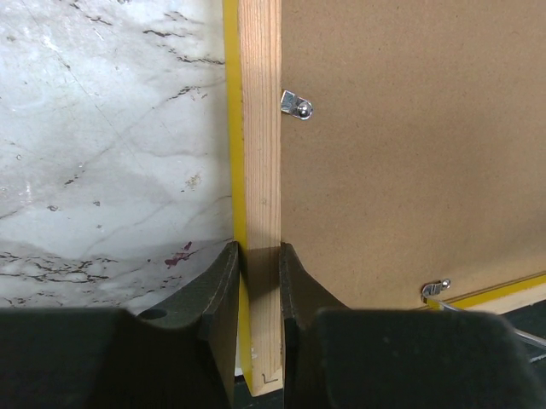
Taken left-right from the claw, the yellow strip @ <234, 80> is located 0.9cm to the left.
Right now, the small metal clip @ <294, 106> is 6.4cm from the gripper tips.
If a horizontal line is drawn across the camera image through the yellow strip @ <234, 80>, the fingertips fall below it.
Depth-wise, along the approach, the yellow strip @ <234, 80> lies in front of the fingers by 3.3cm.
